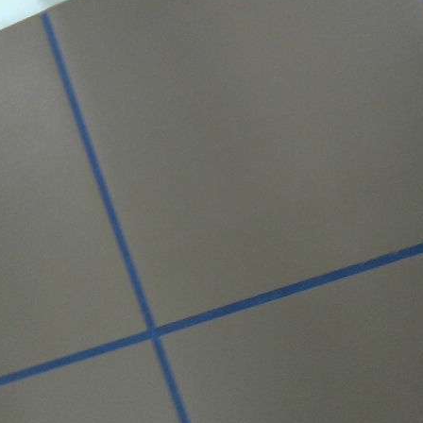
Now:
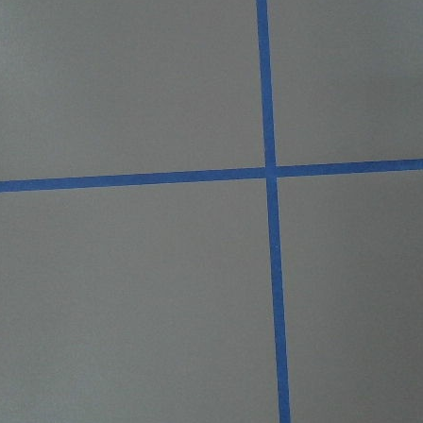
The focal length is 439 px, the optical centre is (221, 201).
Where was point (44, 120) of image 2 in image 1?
out of view
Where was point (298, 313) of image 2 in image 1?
out of view
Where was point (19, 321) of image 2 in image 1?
out of view
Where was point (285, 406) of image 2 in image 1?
out of view
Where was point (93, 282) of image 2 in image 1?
out of view
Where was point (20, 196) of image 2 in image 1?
out of view
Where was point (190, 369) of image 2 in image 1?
out of view
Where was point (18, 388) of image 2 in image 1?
out of view
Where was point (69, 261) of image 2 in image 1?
out of view
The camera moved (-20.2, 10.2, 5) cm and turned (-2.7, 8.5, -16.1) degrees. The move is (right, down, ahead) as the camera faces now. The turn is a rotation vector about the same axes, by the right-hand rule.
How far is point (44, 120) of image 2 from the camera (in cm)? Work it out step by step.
In image 1: out of view, so can't triangulate
Depth: about 40.1 cm
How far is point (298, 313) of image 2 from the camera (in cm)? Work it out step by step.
In image 1: out of view, so can't triangulate
Depth: about 39.9 cm
